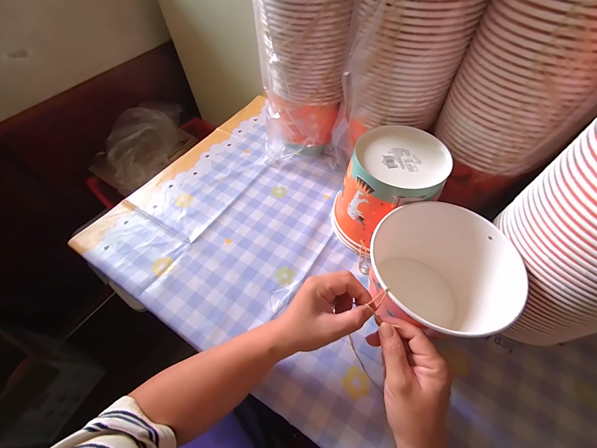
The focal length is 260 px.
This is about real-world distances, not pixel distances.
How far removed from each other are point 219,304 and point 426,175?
1.173 ft

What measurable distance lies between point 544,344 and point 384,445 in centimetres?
26.5

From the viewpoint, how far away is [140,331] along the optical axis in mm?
1423

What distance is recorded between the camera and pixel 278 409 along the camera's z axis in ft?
1.093

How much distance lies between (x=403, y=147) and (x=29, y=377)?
3.745 ft

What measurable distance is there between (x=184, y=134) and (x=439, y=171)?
0.867m

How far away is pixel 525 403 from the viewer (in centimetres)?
33.2

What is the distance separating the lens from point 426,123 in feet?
1.431

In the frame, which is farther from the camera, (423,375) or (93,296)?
(93,296)

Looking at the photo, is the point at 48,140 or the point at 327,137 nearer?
the point at 327,137

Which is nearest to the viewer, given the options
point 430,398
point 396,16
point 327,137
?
point 430,398

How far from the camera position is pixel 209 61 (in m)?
1.037

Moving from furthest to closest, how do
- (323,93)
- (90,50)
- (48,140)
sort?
(90,50) → (48,140) → (323,93)

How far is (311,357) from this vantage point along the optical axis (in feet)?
1.199

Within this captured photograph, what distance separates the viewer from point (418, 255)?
0.398 m

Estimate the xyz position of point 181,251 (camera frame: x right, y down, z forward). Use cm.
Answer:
(-20.6, 4.8, 46.4)

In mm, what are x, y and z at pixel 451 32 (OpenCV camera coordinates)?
(180, -226, 311)

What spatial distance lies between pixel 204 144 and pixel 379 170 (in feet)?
1.478

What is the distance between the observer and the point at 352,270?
442 millimetres

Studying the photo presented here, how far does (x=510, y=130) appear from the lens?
0.327 m

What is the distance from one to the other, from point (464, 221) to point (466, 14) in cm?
24.2

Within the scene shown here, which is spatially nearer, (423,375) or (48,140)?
(423,375)

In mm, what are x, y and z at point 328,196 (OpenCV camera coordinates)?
(61, -56, 537)
